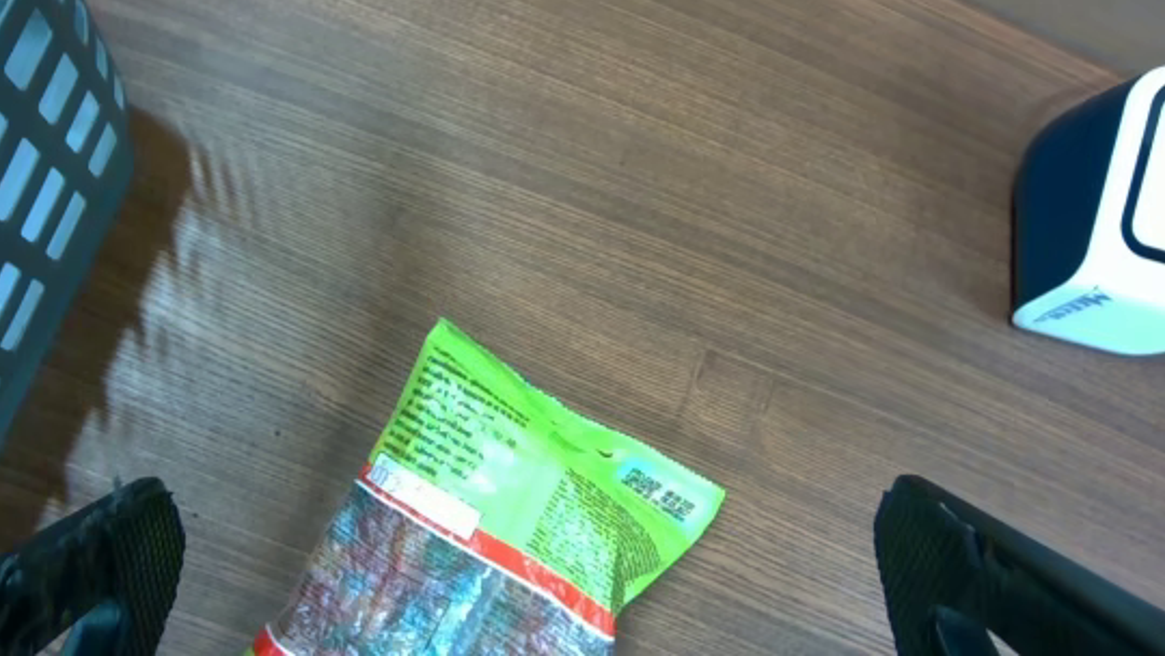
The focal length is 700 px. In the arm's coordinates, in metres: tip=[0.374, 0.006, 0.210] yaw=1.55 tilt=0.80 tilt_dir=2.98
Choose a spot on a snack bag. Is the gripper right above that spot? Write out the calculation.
Snack bag: pixel (518, 516)
Spot straight below the gripper: (457, 513)
Gap right in the image: about 0.023 m
Gap up in the image: about -0.001 m
Image right, in the arm's axes = (cos(yaw), sin(yaw)) = (cos(1.55), sin(1.55)) = (0.021, 1.000)
Image up, in the arm's axes = (-sin(yaw), cos(yaw)) = (-1.000, 0.021)
Move = gap right * image right + gap up * image up = 0.023 * (0.021, 1.000) + (-0.001) * (-1.000, 0.021) = (0.001, 0.023) m
New position = tip + move = (0.374, 0.006) + (0.001, 0.023) = (0.375, 0.029) m
Length of the move = sqrt(0.001^2 + 0.023^2) = 0.023 m
Lined up (within 0.02 m)? 0.023 >= 0.02, so no
